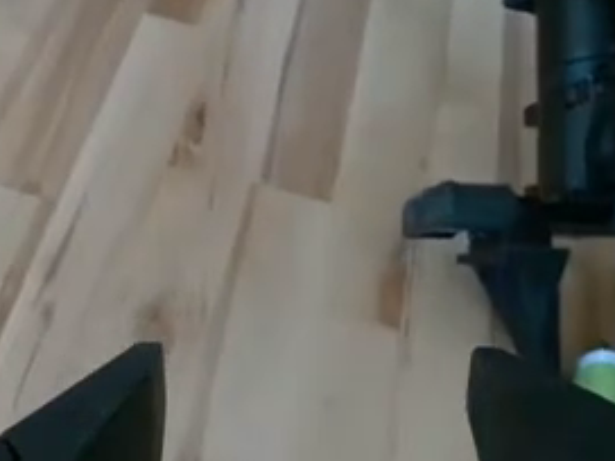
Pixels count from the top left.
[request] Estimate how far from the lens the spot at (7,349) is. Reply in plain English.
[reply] Depth: 12.2 in.
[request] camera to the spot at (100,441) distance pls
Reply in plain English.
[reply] Its depth is about 2.9 in.
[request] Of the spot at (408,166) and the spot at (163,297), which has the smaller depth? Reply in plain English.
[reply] That's the spot at (163,297).
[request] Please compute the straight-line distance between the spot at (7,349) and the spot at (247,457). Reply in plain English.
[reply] It's about 4.5 in.
